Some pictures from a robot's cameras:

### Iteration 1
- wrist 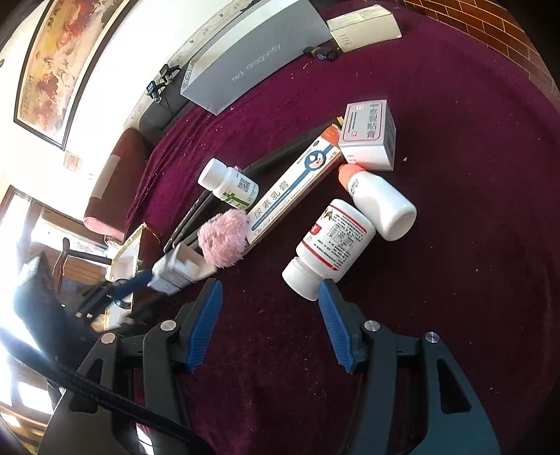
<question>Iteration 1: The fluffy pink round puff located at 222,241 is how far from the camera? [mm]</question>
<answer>176 millimetres.</answer>

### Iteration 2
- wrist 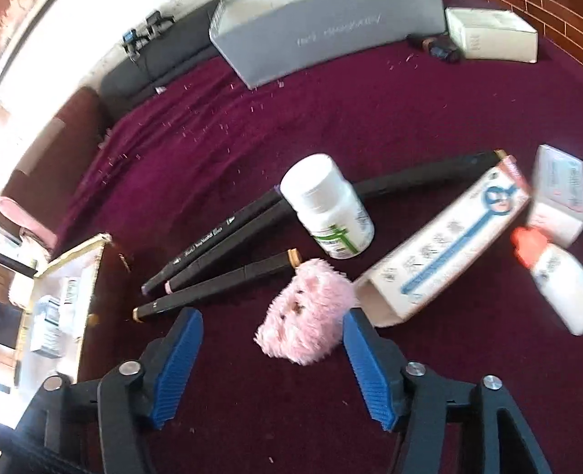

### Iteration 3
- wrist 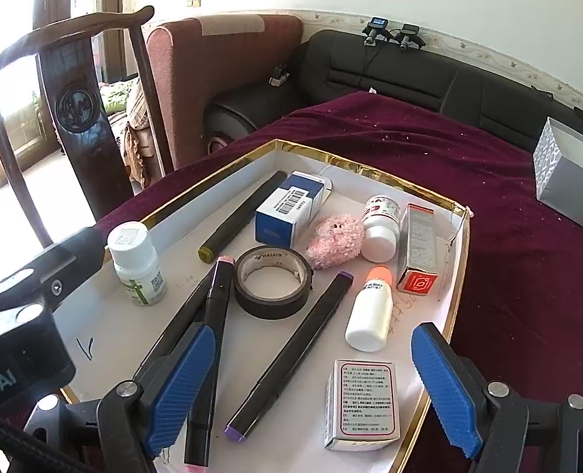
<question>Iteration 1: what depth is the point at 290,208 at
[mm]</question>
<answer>171 millimetres.</answer>
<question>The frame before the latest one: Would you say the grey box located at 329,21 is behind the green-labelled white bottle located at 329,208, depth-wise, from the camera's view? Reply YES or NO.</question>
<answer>YES.</answer>
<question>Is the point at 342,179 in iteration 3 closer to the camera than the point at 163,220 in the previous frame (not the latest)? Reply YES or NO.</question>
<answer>NO.</answer>
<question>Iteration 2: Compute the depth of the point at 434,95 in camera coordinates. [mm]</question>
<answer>206 millimetres.</answer>
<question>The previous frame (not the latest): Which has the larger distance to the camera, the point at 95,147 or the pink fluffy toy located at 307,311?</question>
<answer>The point at 95,147.</answer>
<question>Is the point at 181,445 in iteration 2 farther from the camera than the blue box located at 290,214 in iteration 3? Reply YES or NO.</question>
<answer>NO.</answer>
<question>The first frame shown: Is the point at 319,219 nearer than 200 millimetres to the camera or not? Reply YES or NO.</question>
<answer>YES.</answer>
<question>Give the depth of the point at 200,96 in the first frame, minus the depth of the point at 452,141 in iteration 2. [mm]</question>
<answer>159 millimetres.</answer>
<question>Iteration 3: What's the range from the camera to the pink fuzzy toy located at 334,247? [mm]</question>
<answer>229 millimetres.</answer>
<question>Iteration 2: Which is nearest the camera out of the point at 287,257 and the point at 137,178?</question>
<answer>The point at 287,257.</answer>
